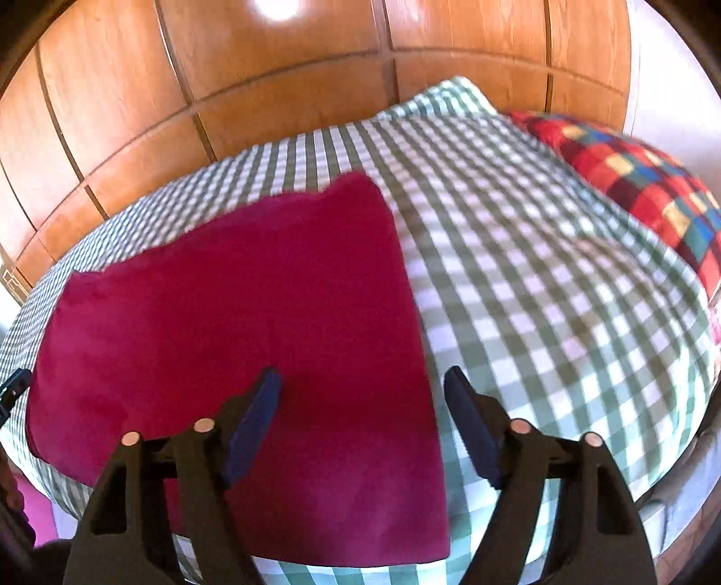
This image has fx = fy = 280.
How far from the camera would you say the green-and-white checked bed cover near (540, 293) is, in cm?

17.0 cm

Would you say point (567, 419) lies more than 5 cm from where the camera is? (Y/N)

Y

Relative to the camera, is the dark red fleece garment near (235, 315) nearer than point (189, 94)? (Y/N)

Y

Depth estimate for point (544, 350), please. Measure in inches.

5.6 in

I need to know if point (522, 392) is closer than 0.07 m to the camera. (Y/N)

N

